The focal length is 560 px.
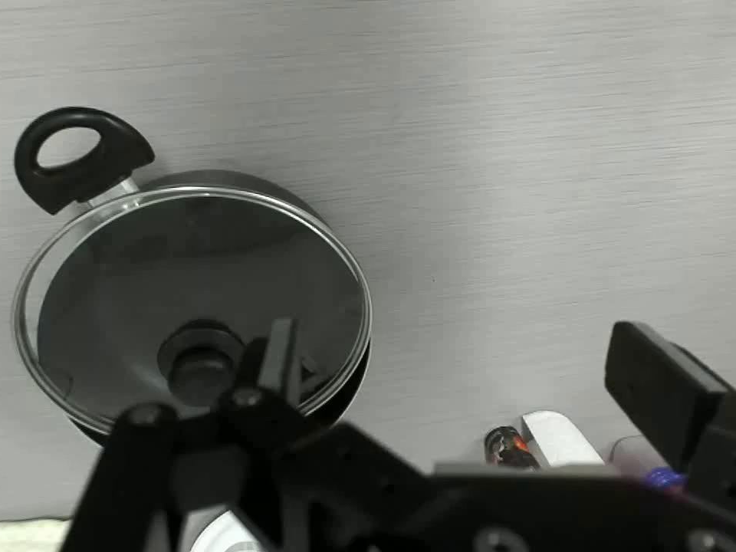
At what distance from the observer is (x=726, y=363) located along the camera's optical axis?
66.1cm

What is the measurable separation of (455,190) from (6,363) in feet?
1.442

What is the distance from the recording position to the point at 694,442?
0.127 m

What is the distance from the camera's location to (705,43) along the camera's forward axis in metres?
0.498

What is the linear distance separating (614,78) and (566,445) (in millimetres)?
369

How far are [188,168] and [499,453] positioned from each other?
0.442 meters

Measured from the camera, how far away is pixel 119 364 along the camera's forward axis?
0.496m

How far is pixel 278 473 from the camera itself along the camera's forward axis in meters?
0.097

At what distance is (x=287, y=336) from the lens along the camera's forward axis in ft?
0.465

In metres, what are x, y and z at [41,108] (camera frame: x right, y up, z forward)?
(-0.250, 0.128, 0.422)

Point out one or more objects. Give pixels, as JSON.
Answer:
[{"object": "pot", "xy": [238, 180]}, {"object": "lid", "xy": [199, 253]}]

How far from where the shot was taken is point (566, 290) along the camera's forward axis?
58.2 centimetres

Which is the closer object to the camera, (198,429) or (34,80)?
(198,429)

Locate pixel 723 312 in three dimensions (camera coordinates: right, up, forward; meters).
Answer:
(0.387, -0.040, 0.629)

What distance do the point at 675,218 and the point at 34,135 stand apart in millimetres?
559

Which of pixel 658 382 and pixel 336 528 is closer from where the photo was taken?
pixel 336 528

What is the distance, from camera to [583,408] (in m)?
0.650

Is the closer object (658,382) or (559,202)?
(658,382)
